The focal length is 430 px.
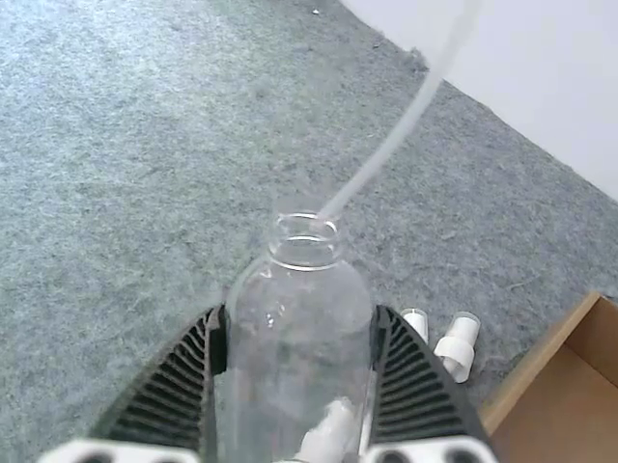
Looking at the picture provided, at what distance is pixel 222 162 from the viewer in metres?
0.359

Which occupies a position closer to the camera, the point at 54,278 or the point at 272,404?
the point at 272,404

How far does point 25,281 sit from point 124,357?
0.079 metres

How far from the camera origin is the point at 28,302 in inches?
9.90

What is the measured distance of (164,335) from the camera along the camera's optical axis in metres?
0.255

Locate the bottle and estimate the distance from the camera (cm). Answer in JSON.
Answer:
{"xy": [301, 290], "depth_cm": 12.3}

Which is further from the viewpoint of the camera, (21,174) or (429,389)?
(21,174)

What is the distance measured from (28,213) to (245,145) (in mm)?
168

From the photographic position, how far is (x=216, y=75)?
0.426 metres

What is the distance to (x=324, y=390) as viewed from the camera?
128 mm

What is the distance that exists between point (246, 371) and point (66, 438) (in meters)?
0.150

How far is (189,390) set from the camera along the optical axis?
93 millimetres

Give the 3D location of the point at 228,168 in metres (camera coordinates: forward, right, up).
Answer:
(0.356, -0.073, 0.053)

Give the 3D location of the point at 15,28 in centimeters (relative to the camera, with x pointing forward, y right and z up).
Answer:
(41.9, -29.3, 19.8)

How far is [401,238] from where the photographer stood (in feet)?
1.124

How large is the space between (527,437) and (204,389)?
0.241m

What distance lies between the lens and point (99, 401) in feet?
0.745
